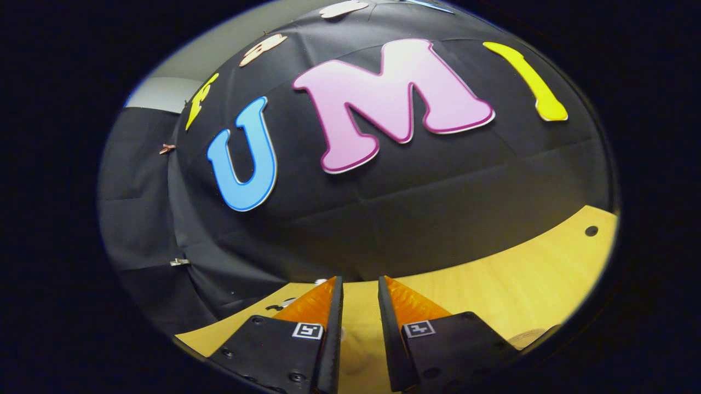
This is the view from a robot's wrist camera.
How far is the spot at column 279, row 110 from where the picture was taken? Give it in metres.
0.356 m
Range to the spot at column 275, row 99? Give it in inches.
13.9 in
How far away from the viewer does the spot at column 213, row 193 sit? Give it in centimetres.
49.6 cm
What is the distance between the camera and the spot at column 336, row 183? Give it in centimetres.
36.2 cm
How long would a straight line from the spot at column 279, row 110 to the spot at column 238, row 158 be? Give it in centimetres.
19.9 cm
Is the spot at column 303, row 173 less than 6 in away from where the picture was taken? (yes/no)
no
